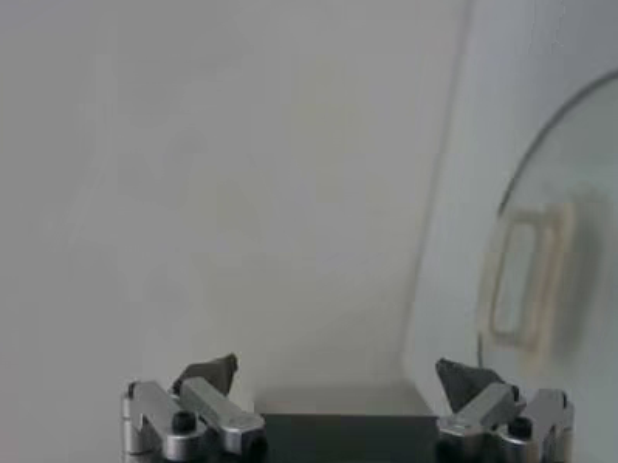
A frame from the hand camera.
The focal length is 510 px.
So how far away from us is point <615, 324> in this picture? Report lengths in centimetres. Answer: Approx. 29.3 centimetres.
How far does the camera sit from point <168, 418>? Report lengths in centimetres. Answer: Approx. 15.4 centimetres.
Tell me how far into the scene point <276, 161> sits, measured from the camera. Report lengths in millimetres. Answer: Approx. 646 millimetres.
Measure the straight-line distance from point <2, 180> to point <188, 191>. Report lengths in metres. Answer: Approx. 0.223 metres.
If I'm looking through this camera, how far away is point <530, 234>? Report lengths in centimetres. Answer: Approx. 31.7 centimetres.
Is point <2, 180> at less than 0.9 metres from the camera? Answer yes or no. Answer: Yes.
